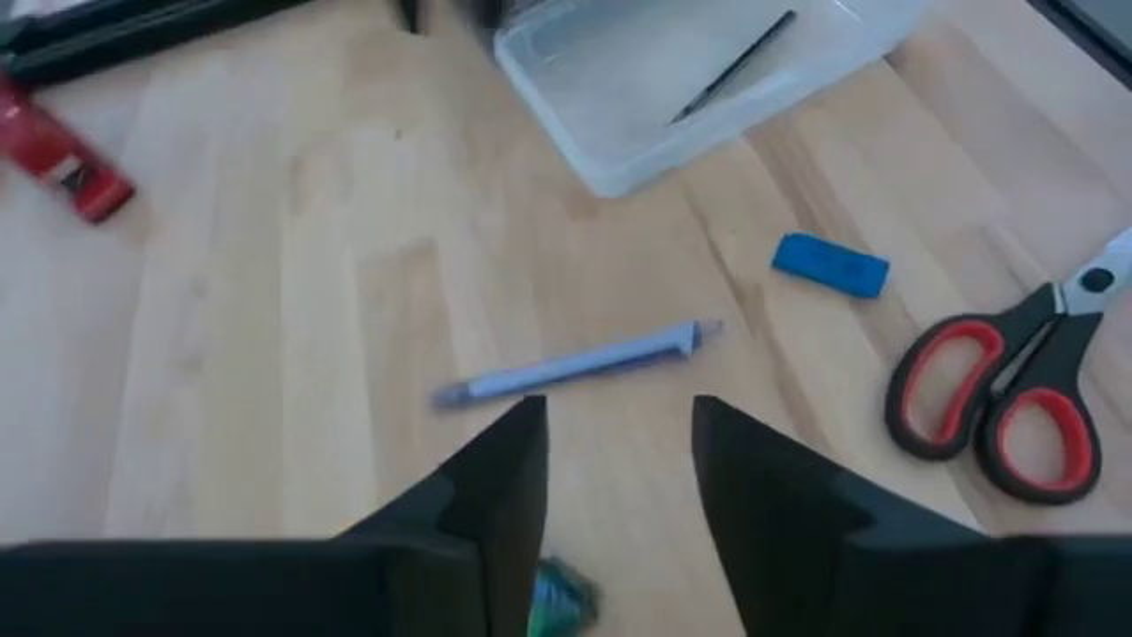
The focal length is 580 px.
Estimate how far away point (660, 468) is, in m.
0.244
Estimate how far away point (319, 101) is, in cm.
40.1
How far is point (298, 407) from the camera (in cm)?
28.9
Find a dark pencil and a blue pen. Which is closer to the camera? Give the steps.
Dark pencil: pixel (704, 96), depth ≈ 33.2 cm
Blue pen: pixel (674, 342), depth ≈ 26.2 cm
Compare the depths: 26.2 < 33.2
Closer to the camera: blue pen
